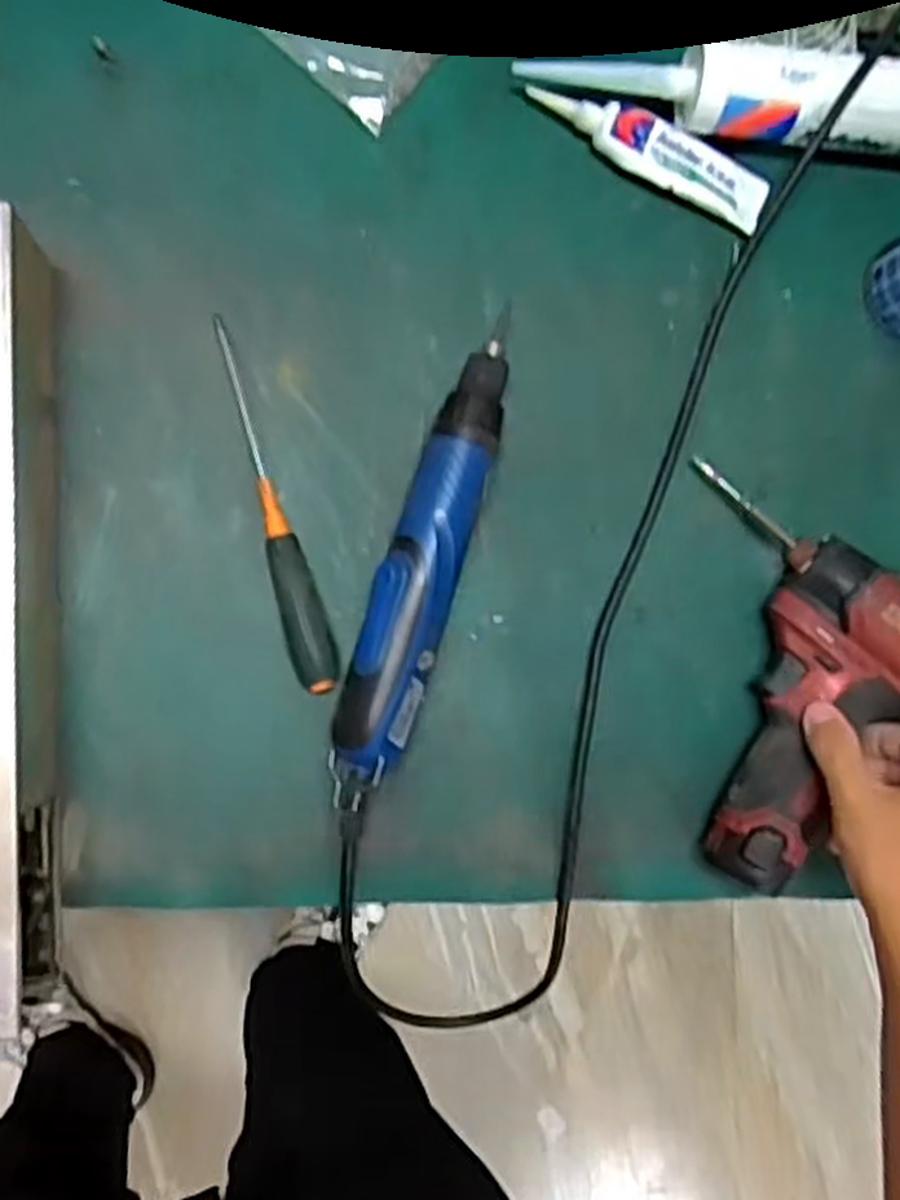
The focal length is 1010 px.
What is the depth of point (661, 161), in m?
0.58
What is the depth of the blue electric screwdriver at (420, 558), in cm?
55.2
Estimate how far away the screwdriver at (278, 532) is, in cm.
54.8
